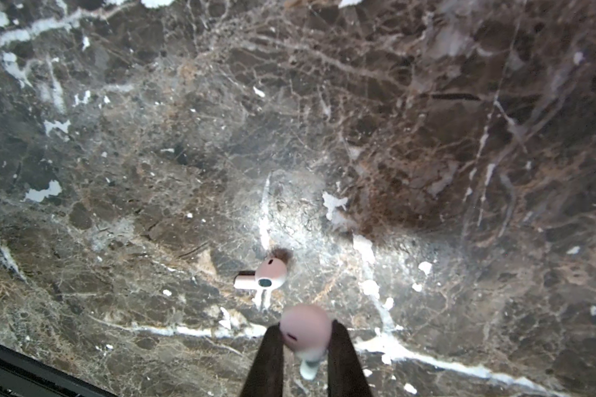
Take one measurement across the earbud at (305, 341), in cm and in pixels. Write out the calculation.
Actual span ≈ 1.4 cm
Endpoints: (282, 338), (328, 345)
Apparent span = sqrt((328 - 282)^2 + (345 - 338)^2) = 47 px
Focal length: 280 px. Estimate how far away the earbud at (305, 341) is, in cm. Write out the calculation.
Depth = focal length * actual span / apparent span = 280 * 1.4 / 47 = 8.3 cm
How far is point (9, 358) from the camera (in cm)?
22.8
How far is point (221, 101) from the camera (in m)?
0.134
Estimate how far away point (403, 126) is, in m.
0.118
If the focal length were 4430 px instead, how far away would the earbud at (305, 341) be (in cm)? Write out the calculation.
Depth = focal length * actual span / apparent span = 4430 * 1.4 / 47 = 132.0 cm
